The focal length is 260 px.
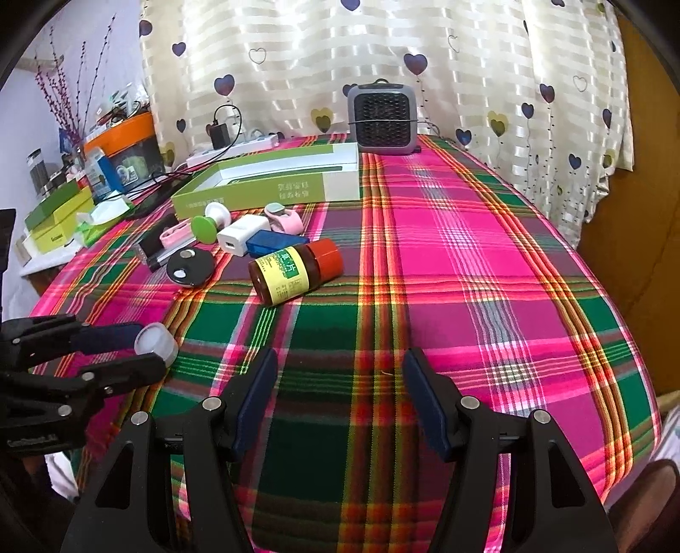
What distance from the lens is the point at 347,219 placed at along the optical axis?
0.799ft

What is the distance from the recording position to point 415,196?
0.893 feet

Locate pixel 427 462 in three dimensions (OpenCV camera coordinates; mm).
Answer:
(38, 75, 88)

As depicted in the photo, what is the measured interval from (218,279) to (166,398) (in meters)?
0.105

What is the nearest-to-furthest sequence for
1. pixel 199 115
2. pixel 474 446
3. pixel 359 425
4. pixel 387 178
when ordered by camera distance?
pixel 474 446
pixel 359 425
pixel 387 178
pixel 199 115

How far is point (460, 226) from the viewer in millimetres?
220

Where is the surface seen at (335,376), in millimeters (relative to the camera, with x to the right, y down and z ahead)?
(-2, 45, 126)

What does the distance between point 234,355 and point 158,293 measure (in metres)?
0.113

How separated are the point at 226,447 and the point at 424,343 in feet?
0.360

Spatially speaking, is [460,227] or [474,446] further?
[460,227]

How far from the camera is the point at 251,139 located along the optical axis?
580 millimetres

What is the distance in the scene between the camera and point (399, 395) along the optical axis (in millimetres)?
114

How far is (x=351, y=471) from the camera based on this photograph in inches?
3.52

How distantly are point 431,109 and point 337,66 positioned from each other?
0.870ft

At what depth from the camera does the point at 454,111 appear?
0.504m

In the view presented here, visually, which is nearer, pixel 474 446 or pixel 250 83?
pixel 474 446

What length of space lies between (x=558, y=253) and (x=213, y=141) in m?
0.740

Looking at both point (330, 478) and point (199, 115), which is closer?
point (330, 478)

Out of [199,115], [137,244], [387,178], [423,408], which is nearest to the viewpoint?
[423,408]

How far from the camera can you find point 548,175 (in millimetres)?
591

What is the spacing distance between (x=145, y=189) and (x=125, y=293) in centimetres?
50.0

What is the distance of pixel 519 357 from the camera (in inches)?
4.64

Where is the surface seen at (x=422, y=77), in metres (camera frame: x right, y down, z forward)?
(0.215, -0.527, 0.484)
